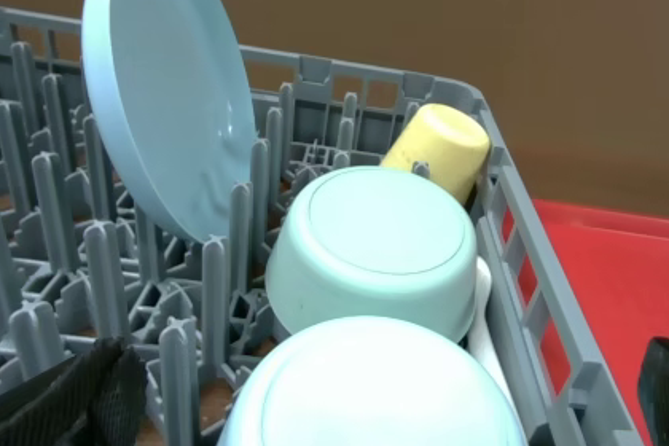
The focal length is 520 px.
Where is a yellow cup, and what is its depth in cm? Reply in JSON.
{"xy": [443, 140], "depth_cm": 34.7}
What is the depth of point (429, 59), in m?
0.590
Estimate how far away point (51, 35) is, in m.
0.461
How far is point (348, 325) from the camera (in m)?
0.197
